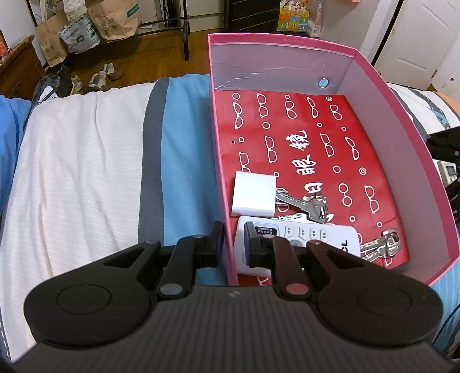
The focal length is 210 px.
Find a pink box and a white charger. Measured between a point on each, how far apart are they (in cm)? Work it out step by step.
Pink box: pixel (402, 115), depth ≈ 18.4 cm
White charger: pixel (253, 194), depth ≈ 20.6 cm
Offset in the image plane ≈ 19.9 cm
Depth offset = 20.6 - 18.4 = 2.2 cm
Straight-line distance = √(offset in the image plane² + depth offset²) = √(19.9² + 2.2²) = 20.0 cm
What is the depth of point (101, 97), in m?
0.33
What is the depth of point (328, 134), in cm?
26.8
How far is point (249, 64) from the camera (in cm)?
25.4
